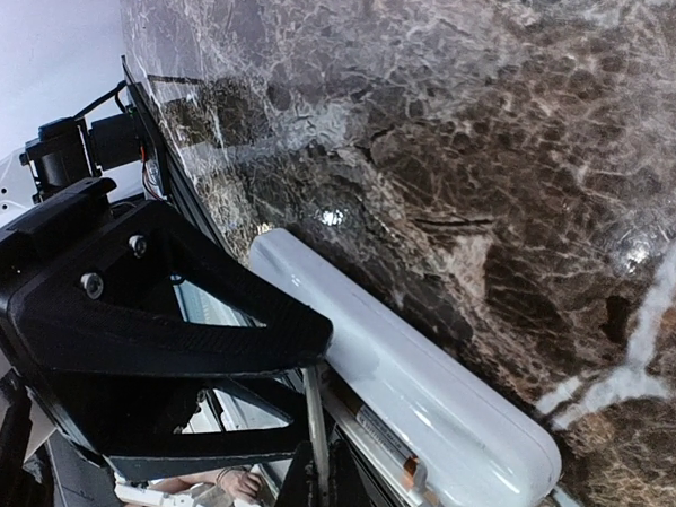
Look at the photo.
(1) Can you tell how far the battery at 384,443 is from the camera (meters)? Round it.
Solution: 0.10
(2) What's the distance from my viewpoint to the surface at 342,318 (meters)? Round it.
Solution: 0.10
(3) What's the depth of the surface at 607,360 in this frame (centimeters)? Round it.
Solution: 5
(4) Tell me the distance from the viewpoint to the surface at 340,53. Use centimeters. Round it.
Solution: 9
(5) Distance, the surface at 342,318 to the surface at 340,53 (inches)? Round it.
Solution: 3
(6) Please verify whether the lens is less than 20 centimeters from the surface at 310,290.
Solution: Yes
